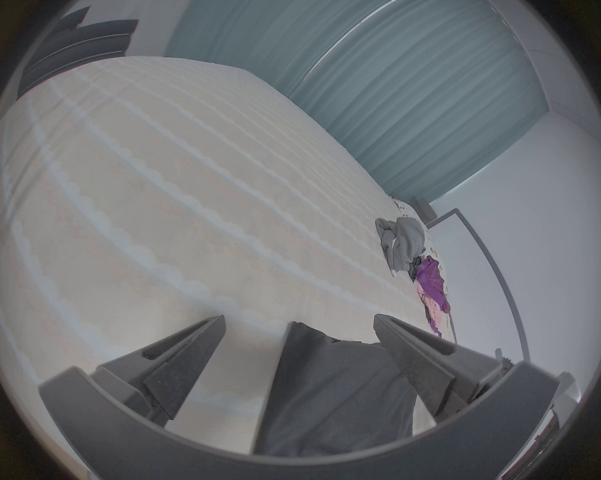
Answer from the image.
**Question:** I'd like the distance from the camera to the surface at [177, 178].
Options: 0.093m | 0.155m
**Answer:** 0.155m

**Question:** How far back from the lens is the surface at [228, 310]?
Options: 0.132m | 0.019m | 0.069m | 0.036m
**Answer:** 0.132m

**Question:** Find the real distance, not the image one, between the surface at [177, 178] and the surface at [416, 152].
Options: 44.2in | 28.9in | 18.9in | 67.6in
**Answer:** 67.6in

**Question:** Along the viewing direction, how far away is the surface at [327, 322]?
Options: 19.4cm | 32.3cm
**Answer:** 19.4cm

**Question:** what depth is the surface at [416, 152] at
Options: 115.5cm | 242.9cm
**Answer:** 115.5cm

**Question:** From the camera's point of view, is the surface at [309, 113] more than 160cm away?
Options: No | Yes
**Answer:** No

